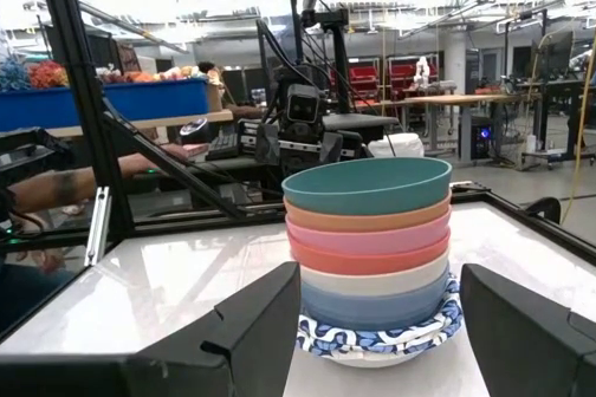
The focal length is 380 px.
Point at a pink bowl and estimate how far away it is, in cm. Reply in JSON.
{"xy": [403, 240], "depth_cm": 28.3}
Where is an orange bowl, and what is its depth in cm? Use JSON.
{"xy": [328, 261], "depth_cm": 29.2}
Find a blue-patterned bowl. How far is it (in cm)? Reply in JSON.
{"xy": [361, 349], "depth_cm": 30.2}
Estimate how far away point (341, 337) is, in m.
0.31
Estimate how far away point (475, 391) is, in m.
0.33
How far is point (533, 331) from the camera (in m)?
0.07
